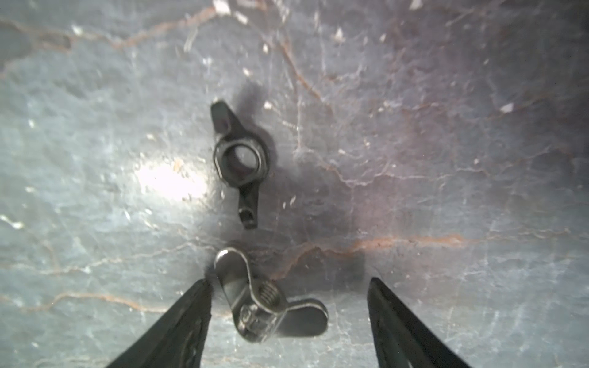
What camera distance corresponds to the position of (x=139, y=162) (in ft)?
0.264

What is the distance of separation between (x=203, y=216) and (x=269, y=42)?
6.8cm

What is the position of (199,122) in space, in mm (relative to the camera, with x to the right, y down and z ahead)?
(-34, -19, 77)

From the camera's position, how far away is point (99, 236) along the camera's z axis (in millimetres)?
89

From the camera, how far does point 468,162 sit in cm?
8.6

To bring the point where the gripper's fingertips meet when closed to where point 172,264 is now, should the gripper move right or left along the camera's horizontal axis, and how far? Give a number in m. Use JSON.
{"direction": "left", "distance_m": 0.055}

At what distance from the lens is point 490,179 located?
0.089 metres

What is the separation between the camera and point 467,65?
75 millimetres

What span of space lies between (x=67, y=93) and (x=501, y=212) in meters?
0.182

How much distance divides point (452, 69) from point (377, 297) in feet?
0.288

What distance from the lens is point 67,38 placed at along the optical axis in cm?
6.8

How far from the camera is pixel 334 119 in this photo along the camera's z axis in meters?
0.079

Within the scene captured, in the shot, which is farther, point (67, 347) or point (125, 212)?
point (67, 347)

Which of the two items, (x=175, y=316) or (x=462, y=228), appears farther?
(x=462, y=228)

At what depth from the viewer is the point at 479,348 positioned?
120 mm

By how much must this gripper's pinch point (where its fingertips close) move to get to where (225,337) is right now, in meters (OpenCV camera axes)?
(-0.035, 0.028, 0.015)

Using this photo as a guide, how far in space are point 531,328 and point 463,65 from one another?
145 mm

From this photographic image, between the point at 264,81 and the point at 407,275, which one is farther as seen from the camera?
the point at 407,275

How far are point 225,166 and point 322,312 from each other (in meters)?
0.083

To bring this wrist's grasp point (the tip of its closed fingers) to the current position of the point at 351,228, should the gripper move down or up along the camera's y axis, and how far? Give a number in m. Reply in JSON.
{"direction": "up", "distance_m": 0.030}

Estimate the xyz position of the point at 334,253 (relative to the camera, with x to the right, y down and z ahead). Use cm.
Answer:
(2.1, 3.3, 9.7)

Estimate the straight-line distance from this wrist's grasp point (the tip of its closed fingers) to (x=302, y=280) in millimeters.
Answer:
9

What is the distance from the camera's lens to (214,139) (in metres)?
0.079

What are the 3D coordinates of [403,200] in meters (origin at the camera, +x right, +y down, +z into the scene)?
(0.050, 0.009, 0.090)
